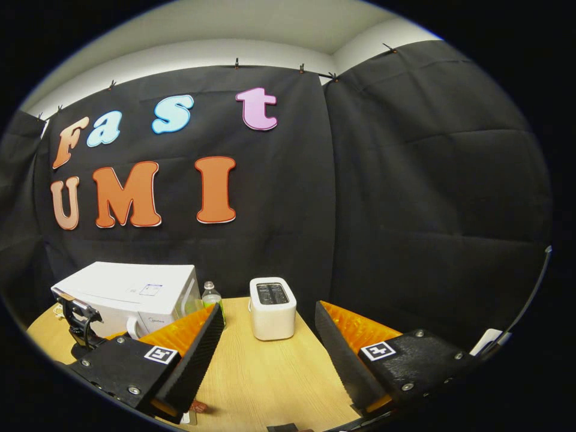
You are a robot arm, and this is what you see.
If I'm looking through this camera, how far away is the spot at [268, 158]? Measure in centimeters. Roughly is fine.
85 cm
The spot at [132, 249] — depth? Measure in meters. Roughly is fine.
0.64 m
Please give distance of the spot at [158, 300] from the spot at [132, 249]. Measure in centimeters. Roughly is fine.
53 cm
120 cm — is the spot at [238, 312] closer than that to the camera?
Yes
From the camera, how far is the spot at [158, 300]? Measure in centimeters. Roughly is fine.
31 cm
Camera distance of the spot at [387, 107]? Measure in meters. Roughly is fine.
0.63 m
